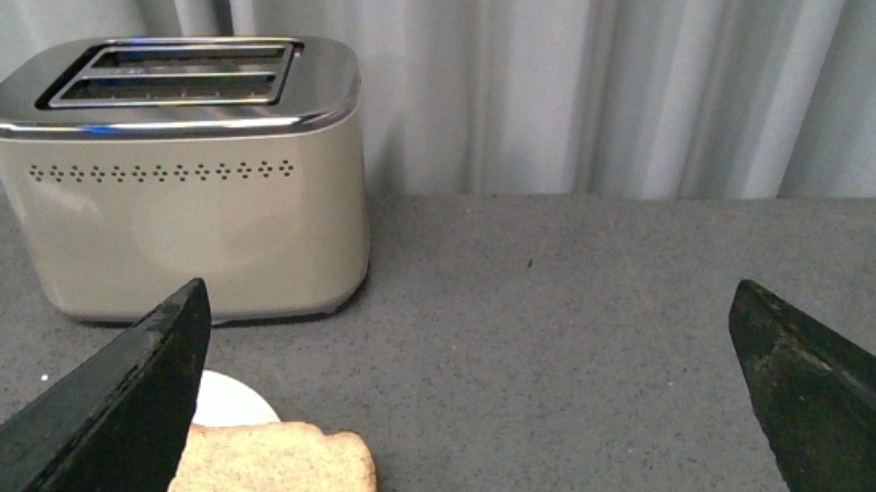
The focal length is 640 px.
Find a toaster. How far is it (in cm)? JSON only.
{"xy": [161, 161], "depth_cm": 39.9}
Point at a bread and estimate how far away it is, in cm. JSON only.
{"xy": [282, 473], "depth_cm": 34.9}
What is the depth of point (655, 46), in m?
0.590
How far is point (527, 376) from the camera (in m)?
0.442
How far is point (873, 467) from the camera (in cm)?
7.3
